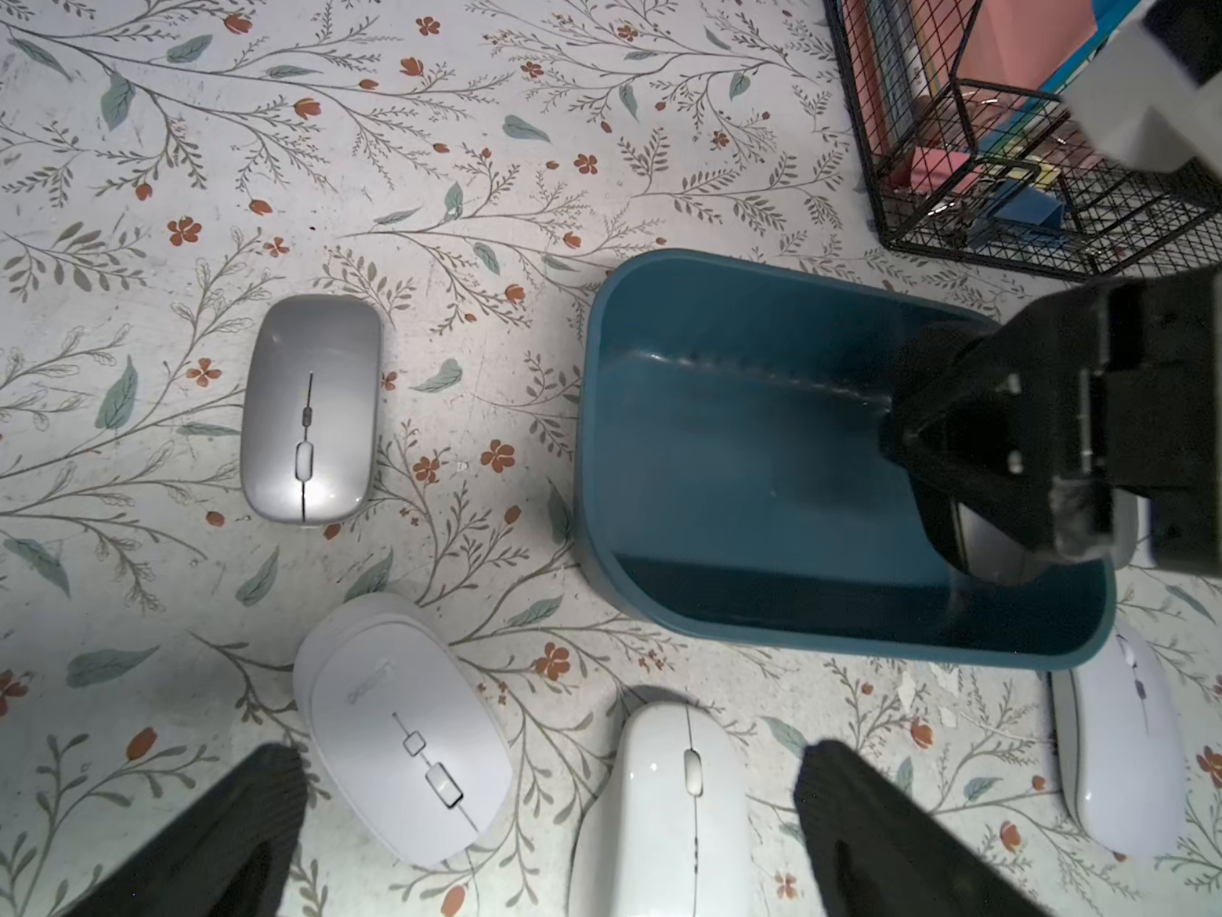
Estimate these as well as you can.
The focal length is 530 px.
Q: Let's figure out how wide the silver mouse at [317, 354] is.
A: About 5.6 centimeters
